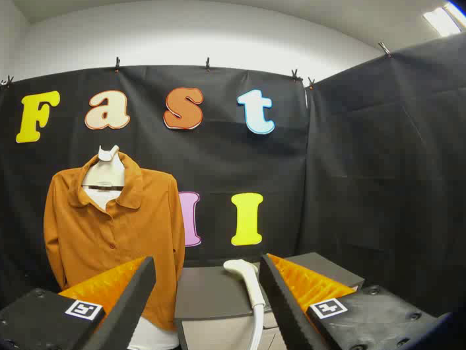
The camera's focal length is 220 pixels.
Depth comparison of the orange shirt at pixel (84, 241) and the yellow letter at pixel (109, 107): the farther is the yellow letter.
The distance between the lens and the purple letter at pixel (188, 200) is 99.0 cm.
